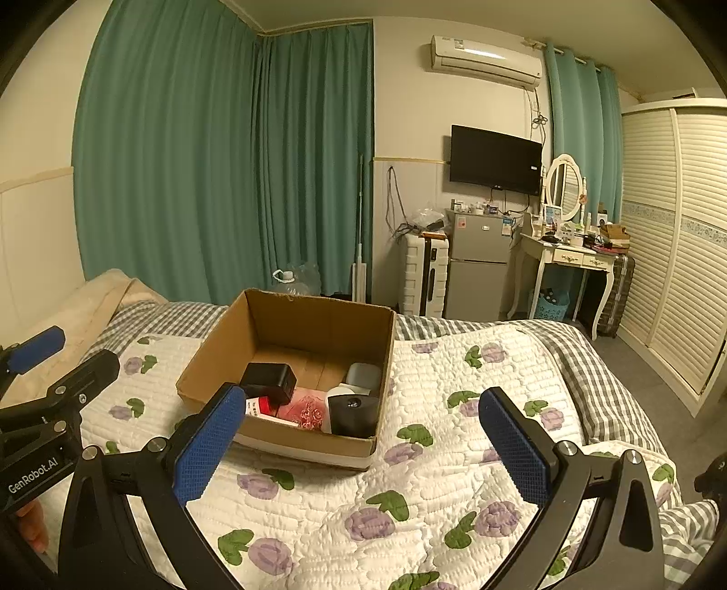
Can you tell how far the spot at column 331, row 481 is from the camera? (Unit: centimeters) 28 cm
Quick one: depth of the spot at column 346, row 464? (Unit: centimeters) 27 cm
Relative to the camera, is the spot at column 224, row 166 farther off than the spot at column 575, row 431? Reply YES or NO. YES
